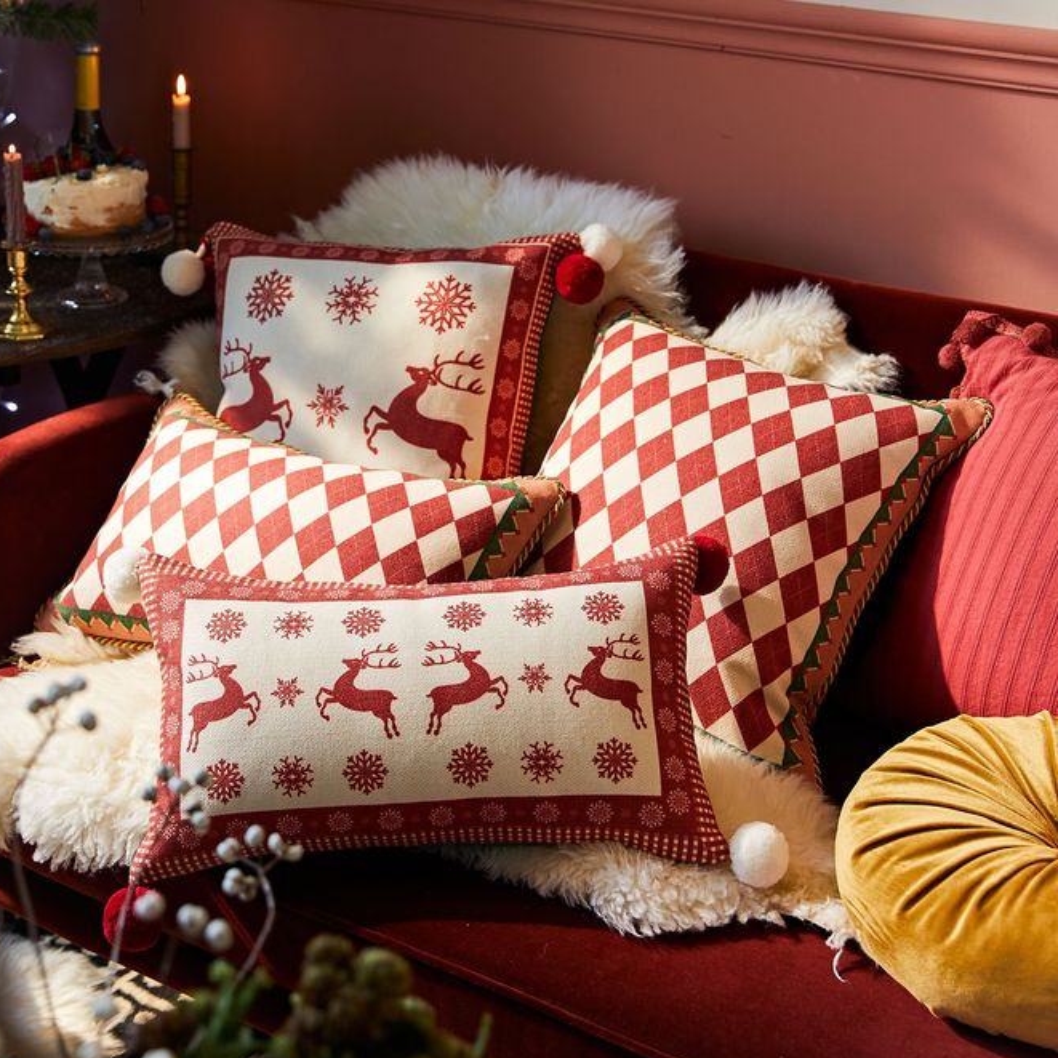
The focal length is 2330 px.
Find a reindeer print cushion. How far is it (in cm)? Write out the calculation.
Pixel: (431, 713)
Endpoints: (162, 713), (685, 713)
Span in the image = 685 − 162 = 523 px
Physical span ≈ 56.3 cm
Distance from the camera = focal length × physical span ÷ span in the image = 2330 × 56.3 ÷ 523 = 250.8 cm
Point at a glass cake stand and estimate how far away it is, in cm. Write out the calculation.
Pixel: (93, 263)
Endpoints: (61, 292), (173, 229)
Span in the image = √((173 − 61)² + (292 − 229)²) = 129 px
Physical span ≈ 17.5 cm
Distance from the camera = focal length × physical span ÷ span in the image = 2330 × 17.5 ÷ 129 = 316.1 cm
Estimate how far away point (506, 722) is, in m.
2.486
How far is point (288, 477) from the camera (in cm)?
277.5
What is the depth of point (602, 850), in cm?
251.5
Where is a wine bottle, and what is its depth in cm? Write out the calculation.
Pixel: (88, 114)
Endpoints: (88, 44), (88, 165)
Span in the image = 165 − 44 = 121 px
Physical span ≈ 16.7 cm
Distance from the camera = focal length × physical span ÷ span in the image = 2330 × 16.7 ÷ 121 = 321.6 cm
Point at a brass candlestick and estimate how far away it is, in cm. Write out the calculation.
Pixel: (181, 197)
Endpoints: (181, 248), (183, 148)
Span in the image = √((183 − 181)² + (248 − 148)²) = 100 px
Physical span ≈ 14.4 cm
Distance from the camera = focal length × physical span ÷ span in the image = 2330 × 14.4 ÷ 100 = 335.5 cm
